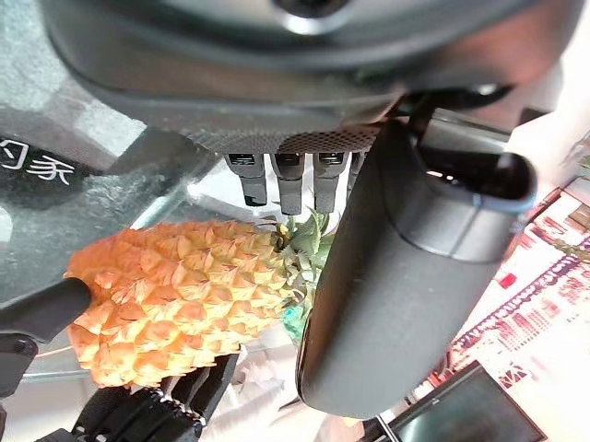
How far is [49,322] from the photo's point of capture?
130 mm

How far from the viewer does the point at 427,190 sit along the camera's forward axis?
1.93 inches

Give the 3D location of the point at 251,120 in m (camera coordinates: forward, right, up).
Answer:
(0.061, -0.012, 0.025)

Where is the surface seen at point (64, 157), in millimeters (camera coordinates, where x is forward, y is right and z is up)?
(219, -191, 59)

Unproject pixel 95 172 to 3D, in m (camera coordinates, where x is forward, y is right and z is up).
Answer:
(0.241, -0.183, 0.052)

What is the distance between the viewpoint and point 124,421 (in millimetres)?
187

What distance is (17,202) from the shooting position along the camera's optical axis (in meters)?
0.221

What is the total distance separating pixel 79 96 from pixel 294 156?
174 millimetres

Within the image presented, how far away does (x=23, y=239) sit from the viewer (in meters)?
0.245

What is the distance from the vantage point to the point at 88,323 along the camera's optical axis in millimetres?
135

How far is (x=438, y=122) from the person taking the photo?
0.053 m

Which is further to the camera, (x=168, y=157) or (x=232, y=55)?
(x=168, y=157)

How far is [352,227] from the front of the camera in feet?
0.210

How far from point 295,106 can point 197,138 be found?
1.66 inches

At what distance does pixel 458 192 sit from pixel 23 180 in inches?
11.73

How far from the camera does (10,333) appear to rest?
0.403ft

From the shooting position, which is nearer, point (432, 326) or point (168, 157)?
point (432, 326)

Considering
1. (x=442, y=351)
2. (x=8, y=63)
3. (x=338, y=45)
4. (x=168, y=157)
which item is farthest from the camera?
(x=168, y=157)

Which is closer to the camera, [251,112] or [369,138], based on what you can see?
[251,112]

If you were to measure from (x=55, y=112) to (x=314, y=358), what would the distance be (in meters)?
0.244

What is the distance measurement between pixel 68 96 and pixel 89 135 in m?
0.032

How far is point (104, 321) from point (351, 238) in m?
0.135

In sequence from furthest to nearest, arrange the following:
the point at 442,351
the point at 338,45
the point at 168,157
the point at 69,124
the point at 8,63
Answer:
the point at 168,157, the point at 69,124, the point at 8,63, the point at 442,351, the point at 338,45
